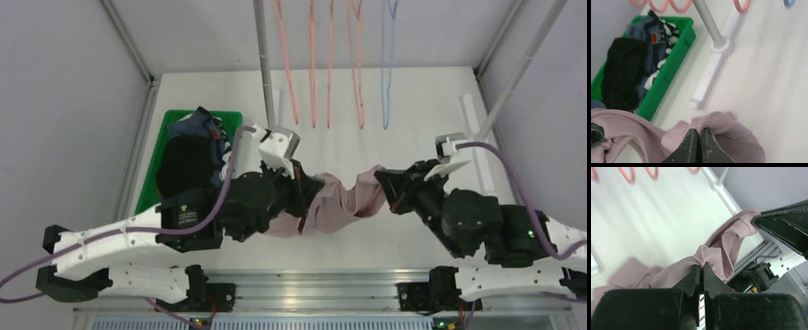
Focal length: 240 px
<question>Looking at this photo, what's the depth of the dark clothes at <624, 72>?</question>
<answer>about 632 mm</answer>
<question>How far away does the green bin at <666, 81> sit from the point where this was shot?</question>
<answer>about 647 mm</answer>
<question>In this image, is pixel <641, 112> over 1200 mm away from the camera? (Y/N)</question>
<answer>N</answer>
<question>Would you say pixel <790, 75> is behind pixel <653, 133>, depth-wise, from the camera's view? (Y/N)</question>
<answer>Y</answer>
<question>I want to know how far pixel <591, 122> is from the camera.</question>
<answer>about 199 mm</answer>
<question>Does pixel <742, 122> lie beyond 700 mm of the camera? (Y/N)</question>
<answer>N</answer>
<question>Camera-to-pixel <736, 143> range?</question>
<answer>about 174 mm</answer>
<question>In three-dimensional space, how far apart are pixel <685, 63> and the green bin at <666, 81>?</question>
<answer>about 82 mm</answer>
